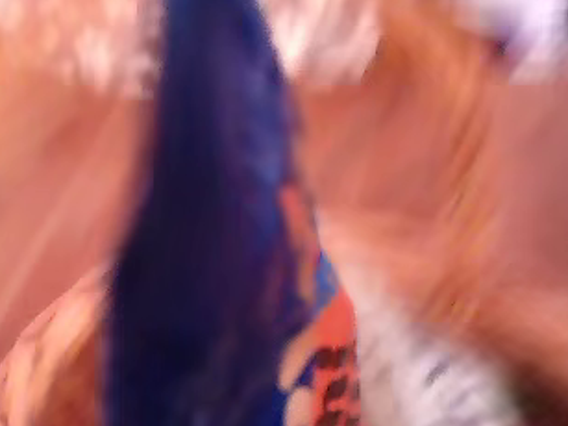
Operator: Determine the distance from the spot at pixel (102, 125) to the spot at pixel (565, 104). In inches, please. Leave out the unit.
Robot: 11.0
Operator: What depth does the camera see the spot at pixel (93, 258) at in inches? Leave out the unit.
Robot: 17.9
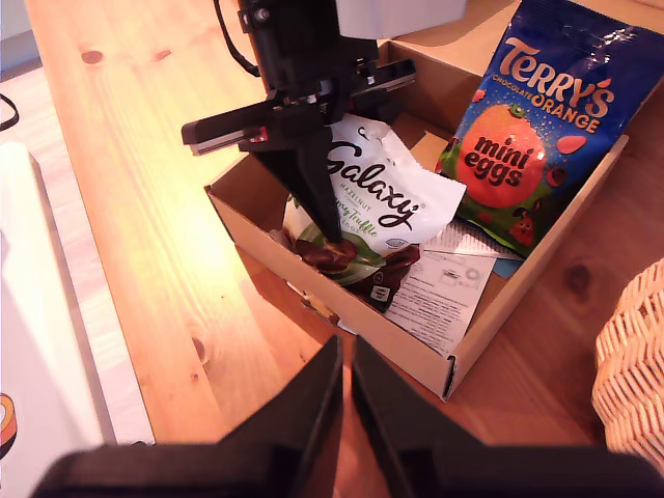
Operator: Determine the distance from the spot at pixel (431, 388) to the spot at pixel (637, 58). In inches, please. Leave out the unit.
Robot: 9.3
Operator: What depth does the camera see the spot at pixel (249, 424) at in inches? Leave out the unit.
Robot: 3.3
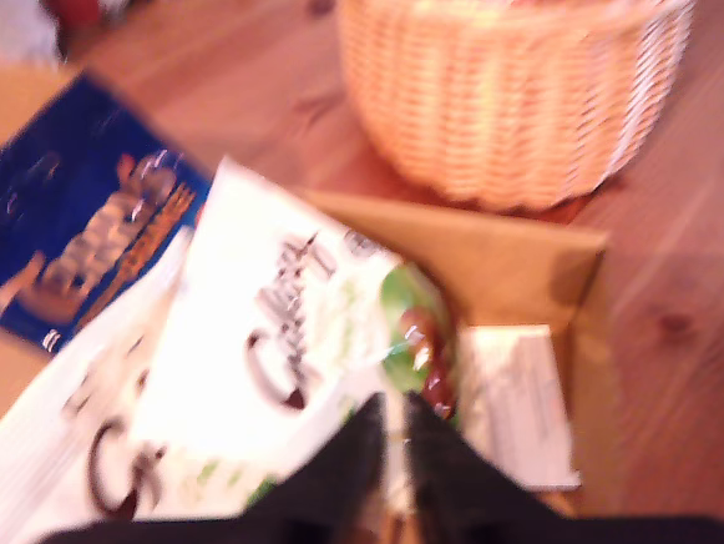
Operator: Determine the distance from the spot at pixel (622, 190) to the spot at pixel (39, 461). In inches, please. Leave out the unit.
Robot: 12.9
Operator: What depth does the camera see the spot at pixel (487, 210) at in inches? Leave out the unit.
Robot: 13.1
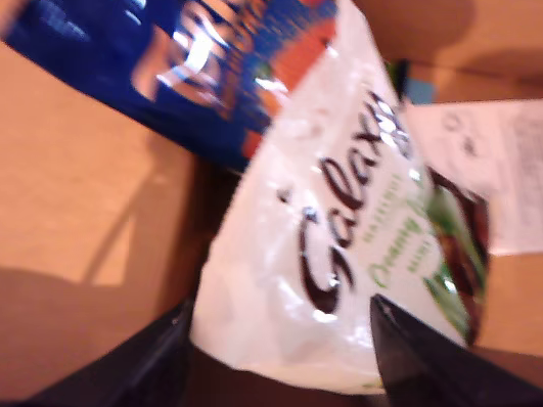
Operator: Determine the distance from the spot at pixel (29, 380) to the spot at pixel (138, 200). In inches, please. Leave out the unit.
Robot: 2.4
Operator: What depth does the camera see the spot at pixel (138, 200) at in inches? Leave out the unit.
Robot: 5.9
